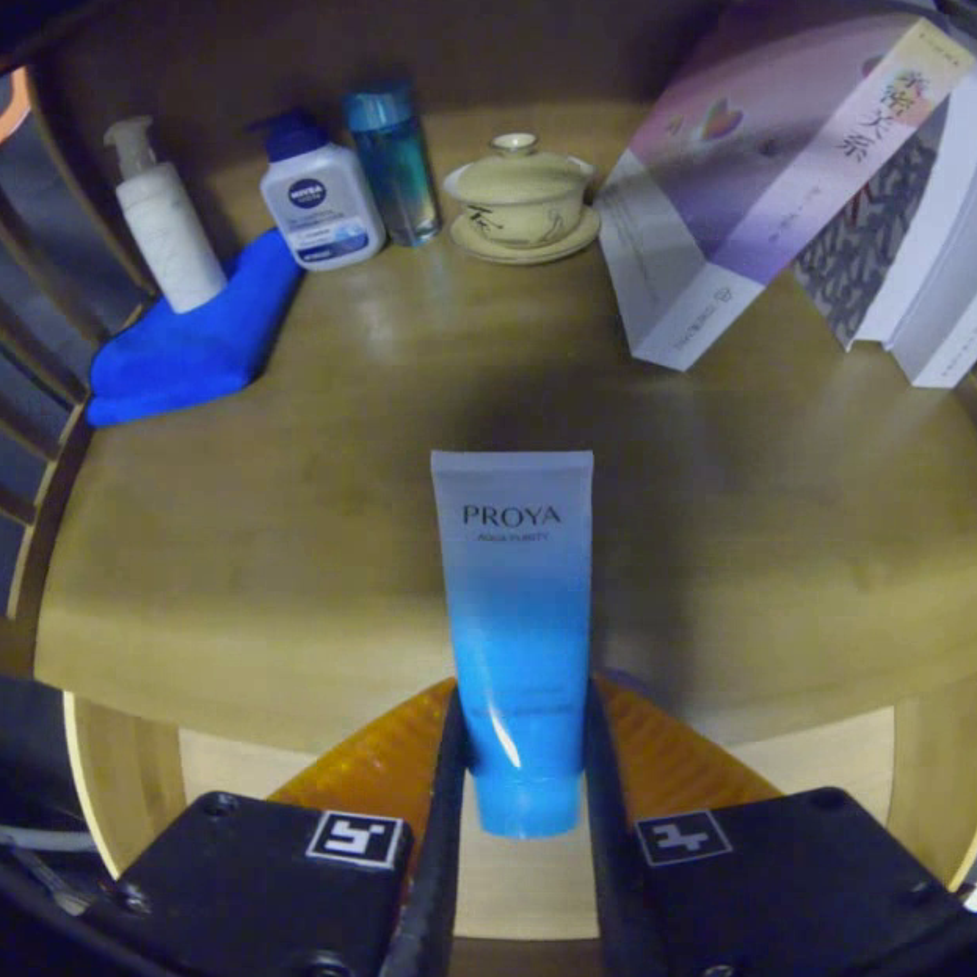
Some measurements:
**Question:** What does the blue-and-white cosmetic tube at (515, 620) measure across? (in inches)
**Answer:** approximately 1.2 inches

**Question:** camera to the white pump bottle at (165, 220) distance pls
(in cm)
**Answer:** approximately 20.5 centimeters

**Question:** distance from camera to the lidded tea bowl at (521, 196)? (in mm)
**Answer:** approximately 210 millimeters

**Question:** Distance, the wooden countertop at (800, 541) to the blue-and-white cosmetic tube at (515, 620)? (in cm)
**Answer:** approximately 12.7 centimeters

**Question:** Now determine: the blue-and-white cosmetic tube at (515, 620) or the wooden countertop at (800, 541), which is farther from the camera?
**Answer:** the wooden countertop

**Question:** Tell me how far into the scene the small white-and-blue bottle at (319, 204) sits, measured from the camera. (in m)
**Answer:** approximately 0.230 meters

